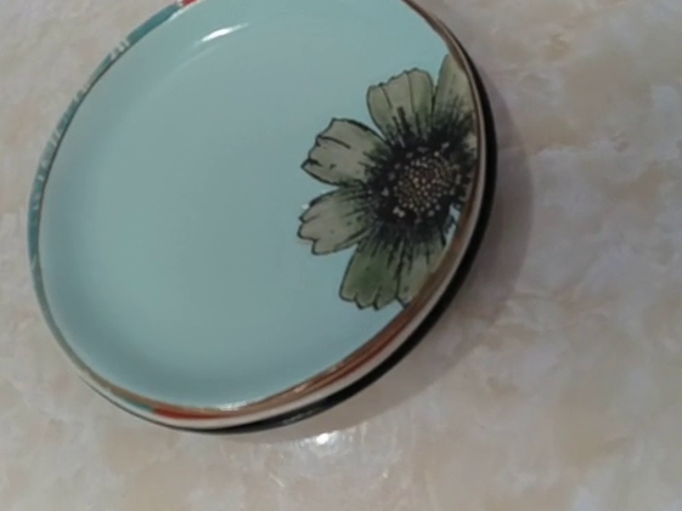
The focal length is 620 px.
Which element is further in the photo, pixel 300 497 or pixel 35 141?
pixel 35 141

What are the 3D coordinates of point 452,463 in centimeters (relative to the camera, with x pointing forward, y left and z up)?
(22.8, -4.3, -7.9)

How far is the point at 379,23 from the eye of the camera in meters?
0.255

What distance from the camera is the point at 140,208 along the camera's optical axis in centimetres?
28.0

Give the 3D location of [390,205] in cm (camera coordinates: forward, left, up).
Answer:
(23.2, -1.9, 1.9)

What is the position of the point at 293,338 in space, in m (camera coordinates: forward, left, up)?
(0.225, 0.017, -0.030)

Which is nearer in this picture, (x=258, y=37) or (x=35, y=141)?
(x=258, y=37)

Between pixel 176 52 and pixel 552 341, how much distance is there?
22.1 cm

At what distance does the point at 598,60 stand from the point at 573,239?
9.0 centimetres

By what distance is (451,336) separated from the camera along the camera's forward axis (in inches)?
9.60

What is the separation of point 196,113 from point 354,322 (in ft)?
0.450

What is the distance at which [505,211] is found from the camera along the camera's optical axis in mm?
254

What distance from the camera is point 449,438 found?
9.09 inches

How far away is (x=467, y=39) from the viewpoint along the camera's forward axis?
0.943 ft

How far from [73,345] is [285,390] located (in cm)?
9.8

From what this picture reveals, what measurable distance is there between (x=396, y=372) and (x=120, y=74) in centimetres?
19.4

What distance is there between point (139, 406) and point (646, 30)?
0.276 meters

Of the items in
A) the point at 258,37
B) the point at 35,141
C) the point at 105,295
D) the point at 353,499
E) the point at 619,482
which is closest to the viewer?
the point at 619,482

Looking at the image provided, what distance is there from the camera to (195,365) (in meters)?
0.233

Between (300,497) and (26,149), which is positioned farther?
(26,149)

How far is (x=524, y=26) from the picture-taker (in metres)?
0.281

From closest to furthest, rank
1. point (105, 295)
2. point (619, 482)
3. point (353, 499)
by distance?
point (619, 482) → point (353, 499) → point (105, 295)

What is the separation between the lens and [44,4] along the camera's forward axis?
0.394 meters
